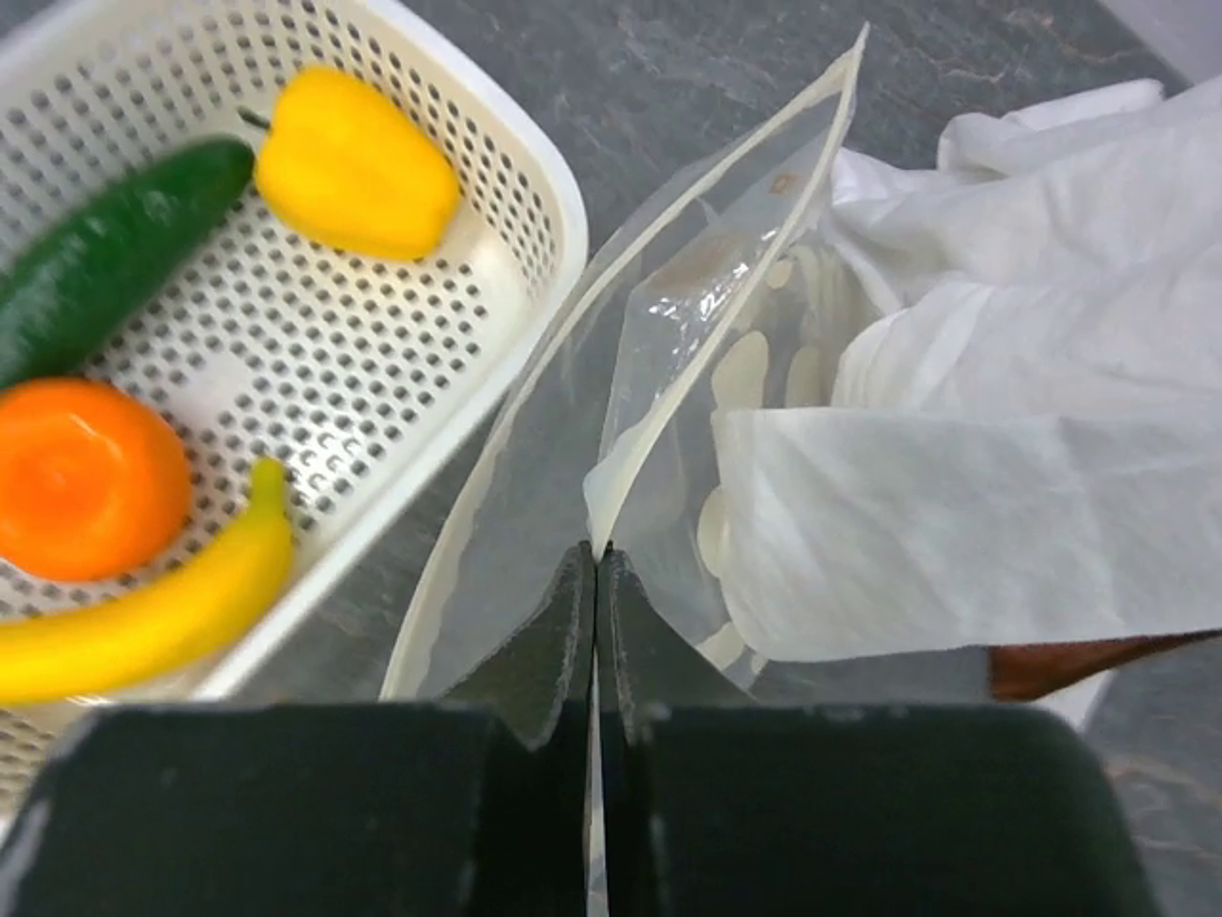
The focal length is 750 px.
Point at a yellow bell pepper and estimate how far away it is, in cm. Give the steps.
Location: (350, 172)
Endpoints: (325, 244), (391, 104)
Size in pixels = √((391 − 325)² + (244 − 104)²) = 155 px
True size ≈ 7.1 cm
Distance = focal length × true size ÷ size in pixels = 750 × 7.1 ÷ 155 = 34.4 cm
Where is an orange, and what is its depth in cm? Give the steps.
Location: (96, 472)
Endpoints: (95, 383), (95, 579)
Size in pixels = 579 − 383 = 196 px
True size ≈ 8.1 cm
Distance = focal length × true size ÷ size in pixels = 750 × 8.1 ÷ 196 = 31.0 cm
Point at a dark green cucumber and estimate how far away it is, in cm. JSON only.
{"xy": [107, 256], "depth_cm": 33.0}
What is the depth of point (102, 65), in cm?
32.1
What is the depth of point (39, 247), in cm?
32.7
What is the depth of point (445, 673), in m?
0.358
